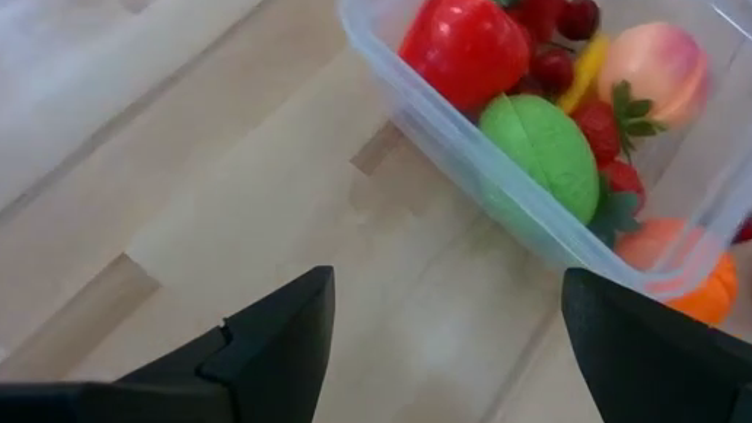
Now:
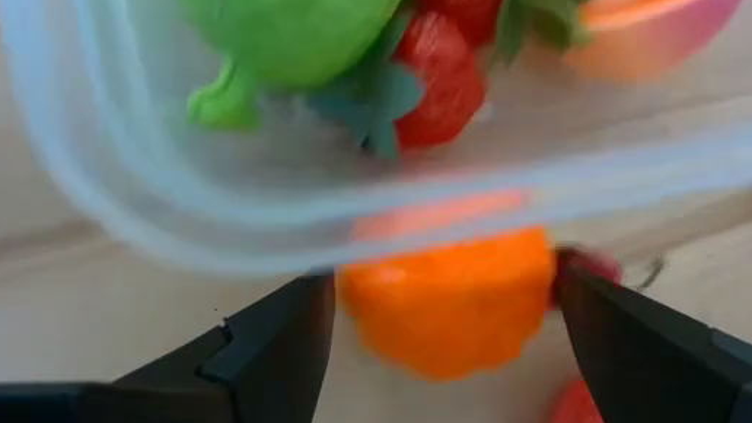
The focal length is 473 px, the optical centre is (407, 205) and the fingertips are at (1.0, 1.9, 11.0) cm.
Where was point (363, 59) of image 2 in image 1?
[599, 198]
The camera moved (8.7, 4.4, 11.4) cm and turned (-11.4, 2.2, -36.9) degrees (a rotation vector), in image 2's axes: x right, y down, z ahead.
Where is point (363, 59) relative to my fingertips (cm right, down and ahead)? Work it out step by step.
Match in image 1: (599, 198)
Lens distortion: small
Corrected for the turn = (599, 198) rotated by (11.4, -2.2, 36.9) degrees = (574, 220)
Shift in x = 574 - 363 = 211 px
Pixels from centre = 574 - 407 = 167 px
Depth = (focal length × move right - pixels from centre × move ahead) / shift = (473 × 8.7 - 167 × 11.4) / 211 = (4115.1 - 1903.8) / 211 = 2211.3 / 211 = 10.5 cm
Right of the camera = (x - centre x) × depth / focal length = (363 - 407) × 10.5 / 473 = -1.0 cm
Down from the camera = (y - centre y) × depth / focal length = (59 - 205) × 10.5 / 473 = -3.2 cm
Offset = (right, down, depth) - fingertips = (-1.0, -3.2, 10.5) - (1.0, 1.9, 11.0) = (-2.0, -5.1, -0.5) cm
Is that point where the fingertips would close? no
